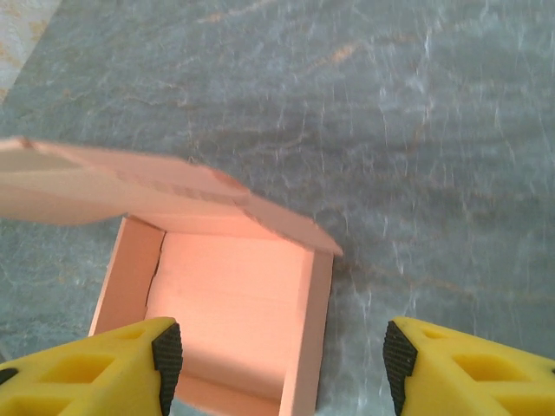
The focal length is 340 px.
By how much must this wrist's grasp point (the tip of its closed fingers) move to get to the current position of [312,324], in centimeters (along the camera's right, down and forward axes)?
(1.6, 2.8, 8.7)

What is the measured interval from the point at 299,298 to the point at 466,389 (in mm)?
120

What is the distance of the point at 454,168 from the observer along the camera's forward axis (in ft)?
0.648

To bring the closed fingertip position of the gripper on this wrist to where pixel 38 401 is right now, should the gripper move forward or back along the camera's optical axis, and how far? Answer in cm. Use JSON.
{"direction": "back", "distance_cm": 3.6}

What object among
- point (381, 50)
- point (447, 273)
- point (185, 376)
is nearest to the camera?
point (447, 273)

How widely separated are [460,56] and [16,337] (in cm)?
45.2

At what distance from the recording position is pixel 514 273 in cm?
16.9

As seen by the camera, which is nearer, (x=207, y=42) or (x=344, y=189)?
(x=344, y=189)

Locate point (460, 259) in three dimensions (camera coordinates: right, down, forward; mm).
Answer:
(97, 29, 181)

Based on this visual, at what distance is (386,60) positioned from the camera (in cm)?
24.1

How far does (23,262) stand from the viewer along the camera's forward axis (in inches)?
14.30

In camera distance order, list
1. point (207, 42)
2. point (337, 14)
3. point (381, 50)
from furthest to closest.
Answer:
point (207, 42) > point (337, 14) > point (381, 50)

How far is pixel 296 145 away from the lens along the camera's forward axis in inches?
9.96

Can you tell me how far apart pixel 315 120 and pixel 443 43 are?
0.325 ft

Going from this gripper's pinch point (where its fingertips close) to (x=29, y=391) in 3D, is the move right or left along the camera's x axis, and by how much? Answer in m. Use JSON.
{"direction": "left", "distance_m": 0.043}

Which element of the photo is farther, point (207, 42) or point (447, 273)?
point (207, 42)

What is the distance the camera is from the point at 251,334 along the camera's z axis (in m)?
0.218

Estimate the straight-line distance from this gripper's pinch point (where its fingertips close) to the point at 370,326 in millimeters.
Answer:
115

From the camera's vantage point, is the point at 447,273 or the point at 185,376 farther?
the point at 185,376

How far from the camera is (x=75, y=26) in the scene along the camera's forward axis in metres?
0.495

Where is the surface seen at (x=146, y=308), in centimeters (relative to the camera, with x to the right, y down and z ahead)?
(-10.5, 8.0, 26.3)

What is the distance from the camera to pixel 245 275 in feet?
0.771

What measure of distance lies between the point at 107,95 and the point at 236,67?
7.21 inches

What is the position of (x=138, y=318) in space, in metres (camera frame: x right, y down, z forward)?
(-0.109, 0.087, 0.258)

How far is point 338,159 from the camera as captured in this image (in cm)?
23.3

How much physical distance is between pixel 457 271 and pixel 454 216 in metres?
0.031

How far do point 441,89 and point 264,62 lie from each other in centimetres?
15.0
